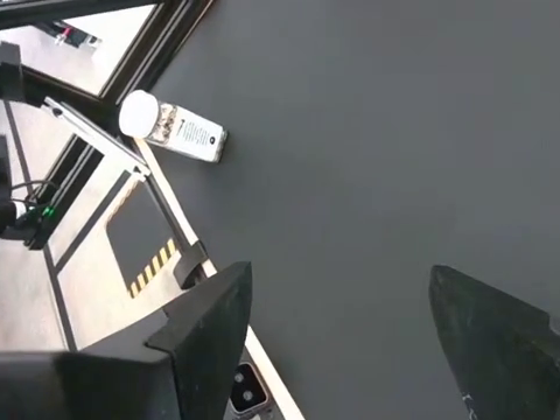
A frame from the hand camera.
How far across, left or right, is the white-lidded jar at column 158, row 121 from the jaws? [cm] left: 16 cm
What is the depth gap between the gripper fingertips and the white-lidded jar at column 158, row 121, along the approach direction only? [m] approximately 0.28 m
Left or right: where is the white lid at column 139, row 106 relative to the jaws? left
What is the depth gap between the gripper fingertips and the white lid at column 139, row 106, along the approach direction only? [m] approximately 0.28 m
